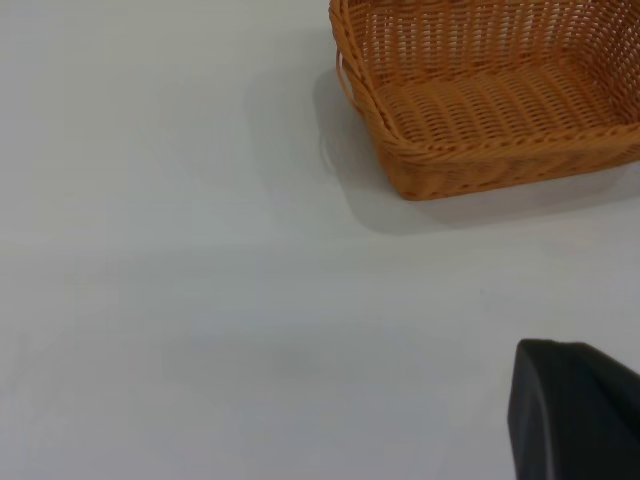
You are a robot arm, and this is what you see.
By my estimate, the surface at (x=70, y=351) is 40 centimetres from the camera.
By my estimate, the surface at (x=104, y=248) is 44 centimetres from the camera.
By my estimate, the brown basket at (x=490, y=95) is 55 centimetres from the camera.
By my estimate, the surface at (x=186, y=381) is 39 centimetres from the camera.
By my estimate, the surface at (x=345, y=212) is 45 centimetres from the camera.
By my estimate, the surface at (x=161, y=40) is 55 centimetres from the camera.
